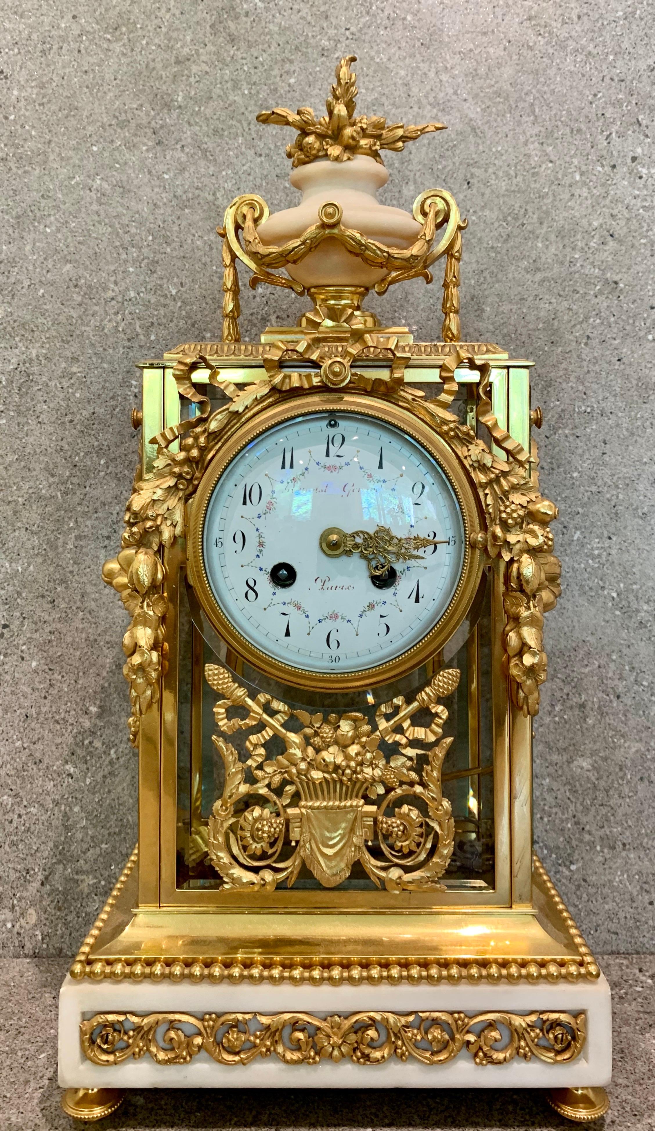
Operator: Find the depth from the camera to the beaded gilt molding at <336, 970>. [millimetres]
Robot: 444 mm.
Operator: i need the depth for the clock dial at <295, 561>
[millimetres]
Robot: 472 mm.
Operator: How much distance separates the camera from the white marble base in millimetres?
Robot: 443 mm.
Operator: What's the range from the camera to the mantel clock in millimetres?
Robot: 476 mm.
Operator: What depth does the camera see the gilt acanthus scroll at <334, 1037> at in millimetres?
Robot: 442 mm.
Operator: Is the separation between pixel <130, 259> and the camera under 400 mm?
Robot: Nope.
